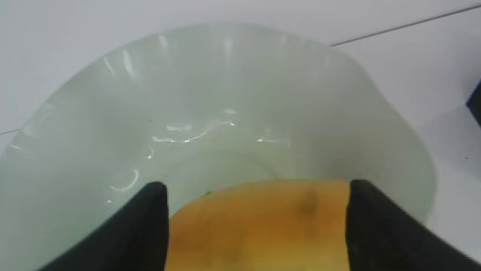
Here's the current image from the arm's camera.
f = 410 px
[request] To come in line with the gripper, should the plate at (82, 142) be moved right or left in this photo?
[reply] Right
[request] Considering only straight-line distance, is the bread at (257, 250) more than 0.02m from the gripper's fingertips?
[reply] Yes
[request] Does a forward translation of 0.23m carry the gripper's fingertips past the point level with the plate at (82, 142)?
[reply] Yes
